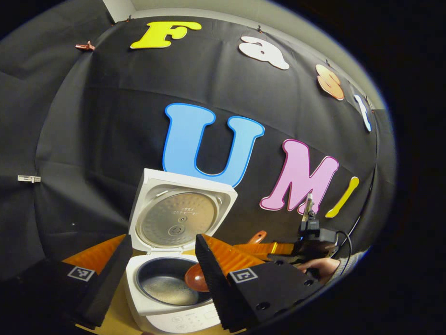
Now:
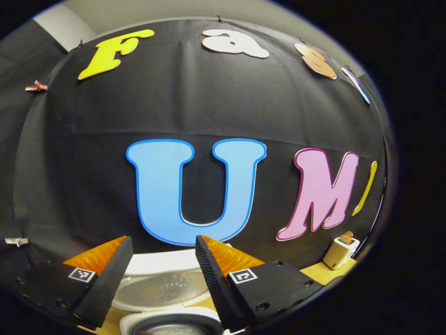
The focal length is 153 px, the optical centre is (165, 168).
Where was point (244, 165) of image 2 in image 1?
[246, 137]
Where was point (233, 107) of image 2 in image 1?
[249, 97]
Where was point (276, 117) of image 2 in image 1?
[277, 112]
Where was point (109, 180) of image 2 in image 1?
[144, 128]
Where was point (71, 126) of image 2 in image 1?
[118, 82]
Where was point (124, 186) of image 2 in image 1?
[155, 134]
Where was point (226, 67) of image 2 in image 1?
[252, 68]
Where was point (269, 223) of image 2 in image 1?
[256, 188]
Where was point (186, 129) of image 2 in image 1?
[213, 103]
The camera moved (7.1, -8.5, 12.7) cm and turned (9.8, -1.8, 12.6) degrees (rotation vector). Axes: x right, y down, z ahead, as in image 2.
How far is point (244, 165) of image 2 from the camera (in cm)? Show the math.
Match in image 1: (246, 137)
Lens distortion: too large to triangulate
Depth by eye ≈ 31.2 cm
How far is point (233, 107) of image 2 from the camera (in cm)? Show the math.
Match in image 1: (249, 97)
Lens distortion: too large to triangulate
Depth by eye ≈ 32.2 cm
